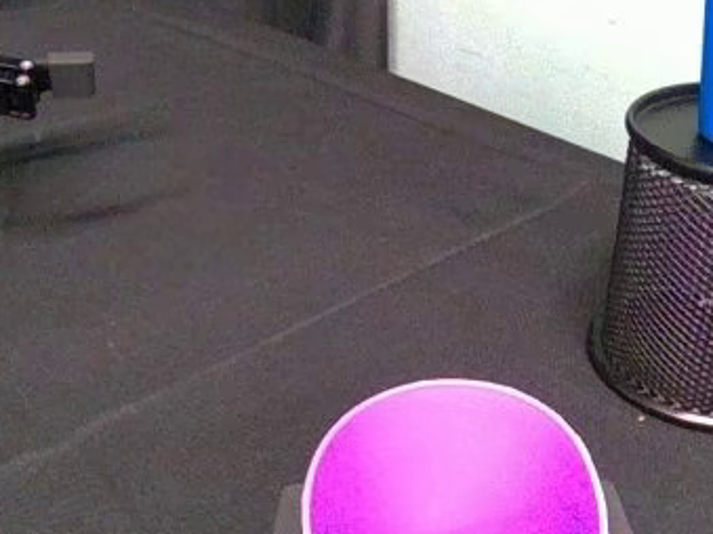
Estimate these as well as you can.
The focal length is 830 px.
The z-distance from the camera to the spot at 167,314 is 352 millimeters.
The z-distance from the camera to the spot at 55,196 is 447 millimeters.
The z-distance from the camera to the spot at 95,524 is 257 millimeters.
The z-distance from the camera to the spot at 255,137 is 512 millimeters.
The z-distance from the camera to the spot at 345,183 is 454 millimeters.
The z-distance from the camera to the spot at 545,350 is 324 millimeters.
